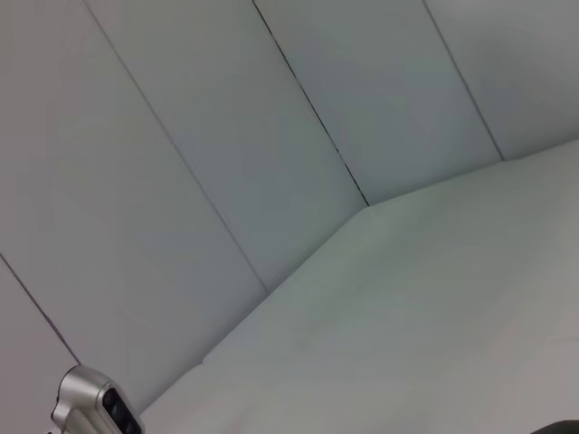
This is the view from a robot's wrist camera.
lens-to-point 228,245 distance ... 45 inches
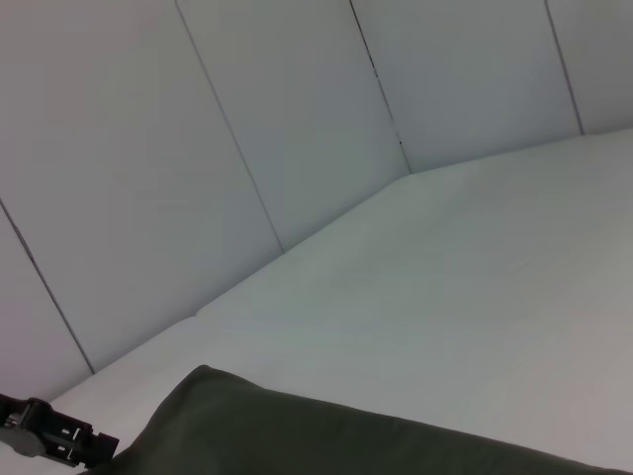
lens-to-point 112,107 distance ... 35 inches
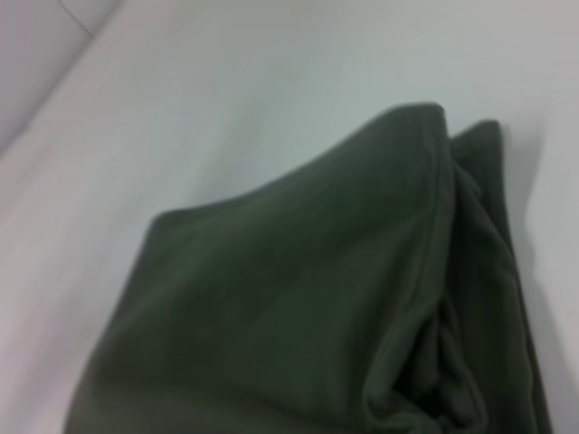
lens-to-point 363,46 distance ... 18 inches
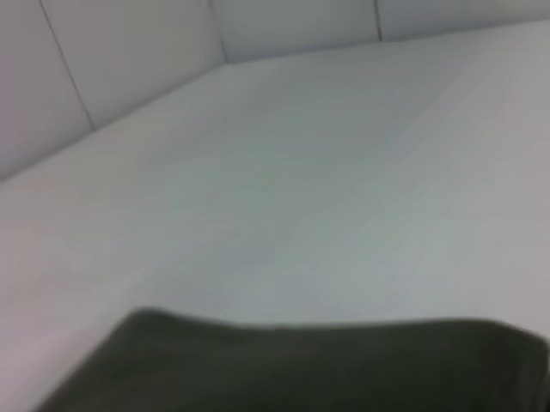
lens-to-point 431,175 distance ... 18 inches
